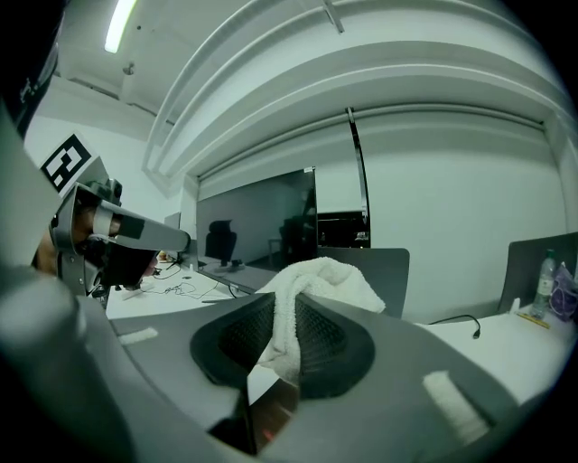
distance the white terry cloth at [316, 280] and the surface at [326, 167]
Options: 203.6 cm | 67.5 cm | 117.3 cm
67.5 cm
I'd like the distance from the camera to the white terry cloth at [316, 280].
Options: 4.9 cm | 10.6 cm | 23.0 cm
10.6 cm
the depth at the surface at [232, 296]?
Options: 55.3 cm | 27.3 cm
55.3 cm
distance camera the surface at [326, 167]
Options: 32.1 cm | 65.4 cm | 133.3 cm
65.4 cm
